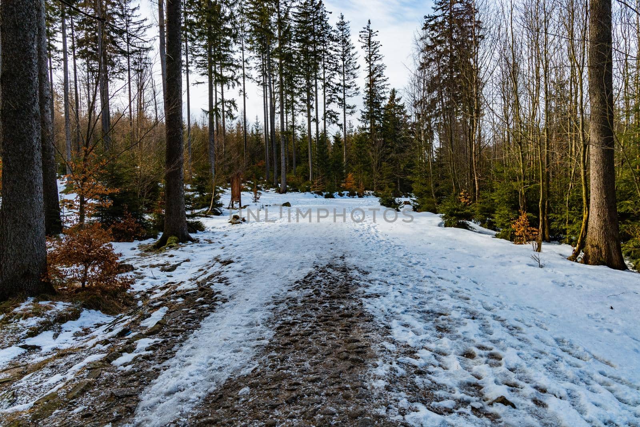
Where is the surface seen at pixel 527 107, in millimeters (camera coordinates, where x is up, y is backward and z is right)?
(3019, -8438, 5940)

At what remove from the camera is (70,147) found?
18953 mm

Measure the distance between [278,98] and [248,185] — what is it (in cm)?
1134

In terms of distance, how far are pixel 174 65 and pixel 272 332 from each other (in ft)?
25.7

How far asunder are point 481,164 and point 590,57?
7585 millimetres

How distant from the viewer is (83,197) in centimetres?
580

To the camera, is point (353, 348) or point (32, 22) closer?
point (353, 348)

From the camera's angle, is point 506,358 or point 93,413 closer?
point 93,413

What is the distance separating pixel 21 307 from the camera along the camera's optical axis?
3838 mm

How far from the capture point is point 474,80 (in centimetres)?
1105

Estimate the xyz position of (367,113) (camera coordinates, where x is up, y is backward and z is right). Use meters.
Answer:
(10.87, -32.22, 5.17)

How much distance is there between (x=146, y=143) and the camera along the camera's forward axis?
1041 cm

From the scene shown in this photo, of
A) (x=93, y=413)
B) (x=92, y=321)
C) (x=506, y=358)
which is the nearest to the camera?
(x=93, y=413)

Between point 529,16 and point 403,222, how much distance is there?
7.19m

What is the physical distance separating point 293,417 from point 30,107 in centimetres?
527

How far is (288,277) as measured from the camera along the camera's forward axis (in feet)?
17.8

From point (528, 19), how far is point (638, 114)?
3.57 metres

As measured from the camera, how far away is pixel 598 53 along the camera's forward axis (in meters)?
6.03

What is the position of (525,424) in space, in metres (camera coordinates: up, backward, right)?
(-1.54, -2.15, 1.49)

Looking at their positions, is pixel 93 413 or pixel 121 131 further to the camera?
pixel 121 131

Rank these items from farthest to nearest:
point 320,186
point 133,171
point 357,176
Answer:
point 357,176, point 320,186, point 133,171

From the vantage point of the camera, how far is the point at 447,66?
51.6ft

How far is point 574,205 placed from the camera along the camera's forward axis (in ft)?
25.8
